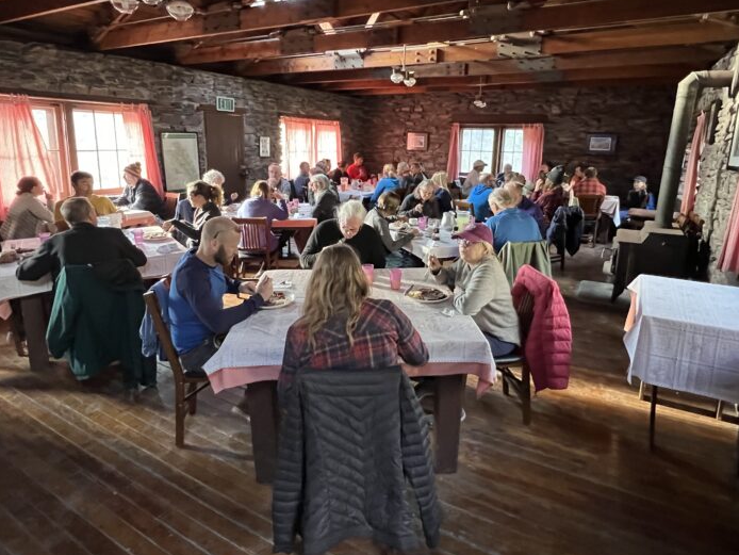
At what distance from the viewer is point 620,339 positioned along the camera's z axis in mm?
3833

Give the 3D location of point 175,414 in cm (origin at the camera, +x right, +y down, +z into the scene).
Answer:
(-114, 78, 273)

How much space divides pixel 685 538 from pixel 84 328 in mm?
3229

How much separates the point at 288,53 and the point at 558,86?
594 cm

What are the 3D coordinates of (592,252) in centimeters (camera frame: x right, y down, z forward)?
(336, -41, 664)

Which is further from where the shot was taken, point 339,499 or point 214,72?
point 214,72

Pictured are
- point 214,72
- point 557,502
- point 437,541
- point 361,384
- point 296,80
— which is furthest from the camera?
point 296,80

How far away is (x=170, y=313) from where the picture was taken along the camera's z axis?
91.3 inches

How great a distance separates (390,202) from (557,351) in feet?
6.80

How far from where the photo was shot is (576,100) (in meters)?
8.55

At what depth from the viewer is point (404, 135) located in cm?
1053

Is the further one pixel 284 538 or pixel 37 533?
pixel 37 533

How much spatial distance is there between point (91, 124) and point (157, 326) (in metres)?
4.66

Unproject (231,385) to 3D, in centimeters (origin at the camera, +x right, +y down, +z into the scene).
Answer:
(-61, 46, 203)

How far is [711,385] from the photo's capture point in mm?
2165

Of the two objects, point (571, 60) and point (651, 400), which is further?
point (571, 60)

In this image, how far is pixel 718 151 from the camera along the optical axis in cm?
427

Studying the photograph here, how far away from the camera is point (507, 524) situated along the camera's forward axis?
6.73ft

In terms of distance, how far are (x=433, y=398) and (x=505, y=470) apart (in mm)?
509

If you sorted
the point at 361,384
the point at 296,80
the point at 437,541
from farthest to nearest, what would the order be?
the point at 296,80 → the point at 437,541 → the point at 361,384

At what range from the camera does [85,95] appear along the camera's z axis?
5264 mm

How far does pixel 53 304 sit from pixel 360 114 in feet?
29.6

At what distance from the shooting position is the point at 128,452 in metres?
2.47
